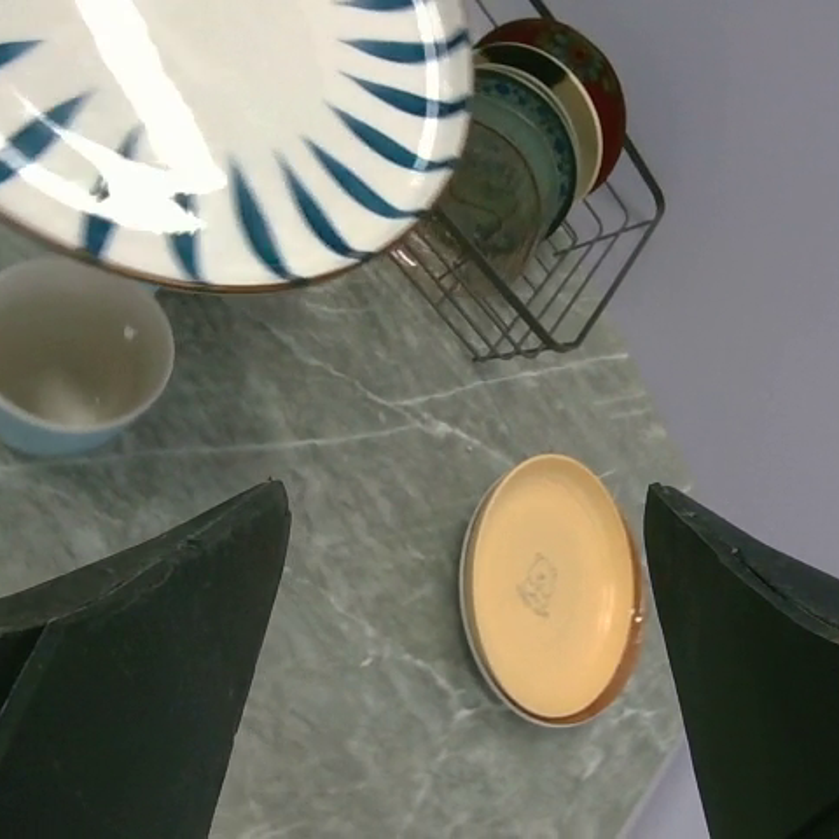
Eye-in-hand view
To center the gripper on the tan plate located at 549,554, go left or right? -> Right
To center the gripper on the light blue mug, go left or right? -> Left
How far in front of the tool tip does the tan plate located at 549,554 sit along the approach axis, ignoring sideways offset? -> Roughly 19.4 cm
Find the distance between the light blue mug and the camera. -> Roughly 35.0 cm
